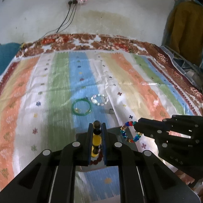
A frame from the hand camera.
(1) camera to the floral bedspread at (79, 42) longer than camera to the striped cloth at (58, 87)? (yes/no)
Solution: yes
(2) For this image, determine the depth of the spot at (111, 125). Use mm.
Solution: Looks like 306 mm.
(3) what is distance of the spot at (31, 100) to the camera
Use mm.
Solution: It's about 306 mm away.
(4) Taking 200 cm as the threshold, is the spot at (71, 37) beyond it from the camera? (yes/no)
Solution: no
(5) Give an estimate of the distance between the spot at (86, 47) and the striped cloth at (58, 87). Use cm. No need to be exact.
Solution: My estimate is 49 cm.
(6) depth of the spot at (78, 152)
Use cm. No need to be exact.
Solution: Roughly 7 cm.
